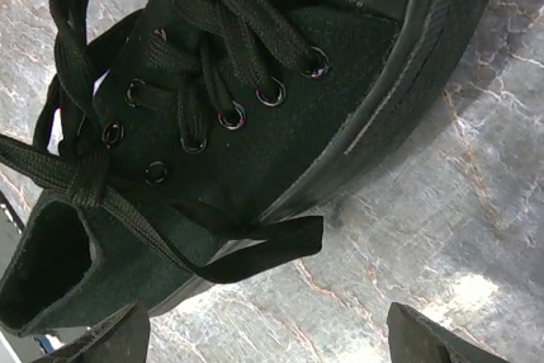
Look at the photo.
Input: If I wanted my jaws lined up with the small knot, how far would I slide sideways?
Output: Left 0.05 m
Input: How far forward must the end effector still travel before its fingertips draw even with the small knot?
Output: 0.03 m
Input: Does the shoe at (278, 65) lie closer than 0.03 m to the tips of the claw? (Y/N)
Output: N
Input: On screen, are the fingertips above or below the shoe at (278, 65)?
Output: Below
